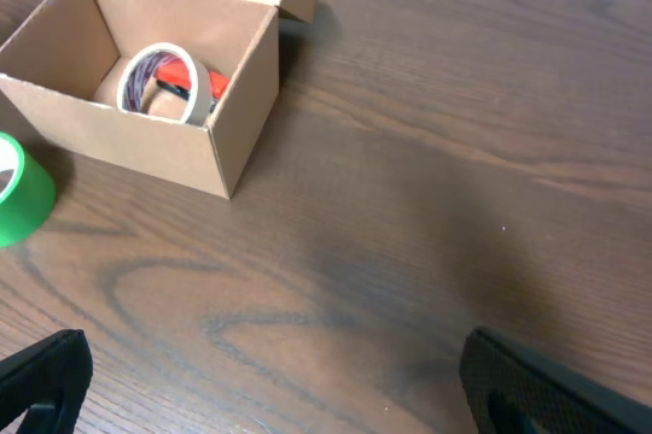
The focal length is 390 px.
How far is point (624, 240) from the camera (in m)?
0.320
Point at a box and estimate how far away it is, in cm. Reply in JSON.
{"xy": [54, 68], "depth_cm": 35.4}
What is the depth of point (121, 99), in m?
0.348
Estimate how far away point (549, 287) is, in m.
0.305
